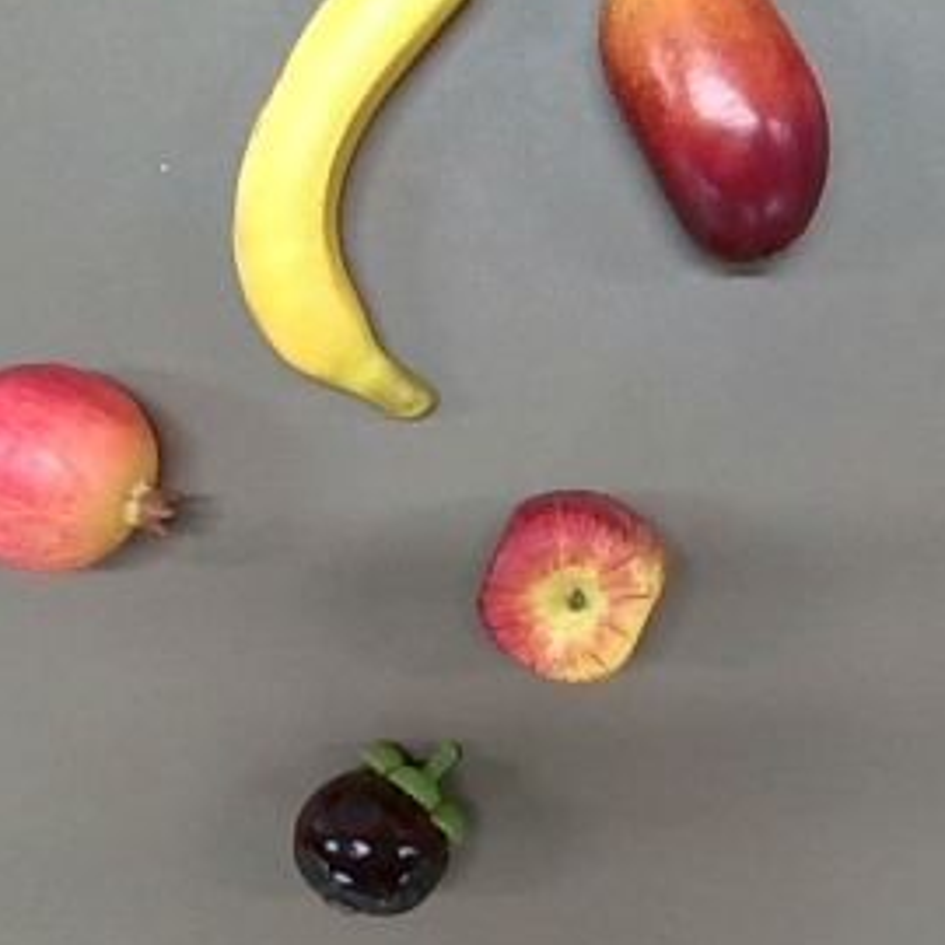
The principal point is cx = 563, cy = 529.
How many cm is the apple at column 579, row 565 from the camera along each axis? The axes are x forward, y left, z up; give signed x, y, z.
48.1, -0.5, -1.3
